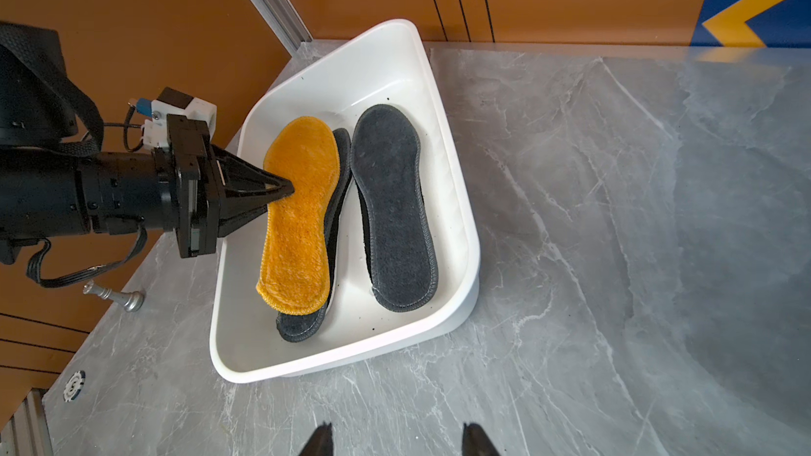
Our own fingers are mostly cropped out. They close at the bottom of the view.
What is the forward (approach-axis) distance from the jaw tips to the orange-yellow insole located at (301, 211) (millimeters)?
It's 246 mm.
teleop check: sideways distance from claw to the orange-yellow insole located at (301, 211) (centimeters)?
Roughly 9.7 cm left for the orange-yellow insole located at (301, 211).
